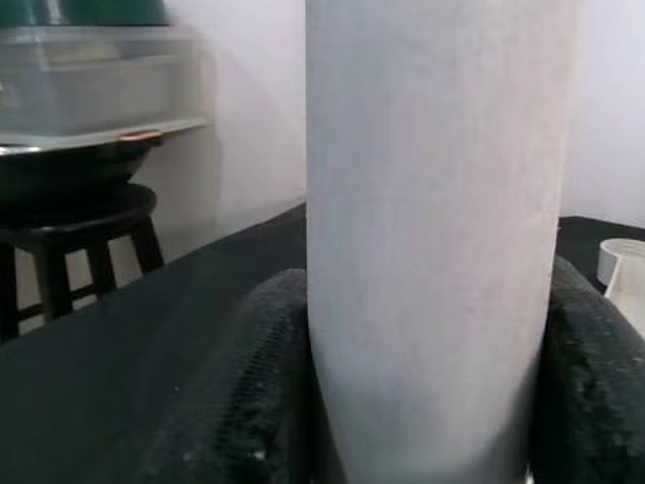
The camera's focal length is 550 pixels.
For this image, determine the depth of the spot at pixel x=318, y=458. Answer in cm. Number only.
7.7
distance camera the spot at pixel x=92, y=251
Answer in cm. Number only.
85.9
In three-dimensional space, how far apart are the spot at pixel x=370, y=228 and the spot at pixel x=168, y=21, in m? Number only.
0.913
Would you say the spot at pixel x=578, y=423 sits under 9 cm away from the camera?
Yes
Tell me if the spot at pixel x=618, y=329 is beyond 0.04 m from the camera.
Yes
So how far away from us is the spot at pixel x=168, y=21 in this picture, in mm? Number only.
871
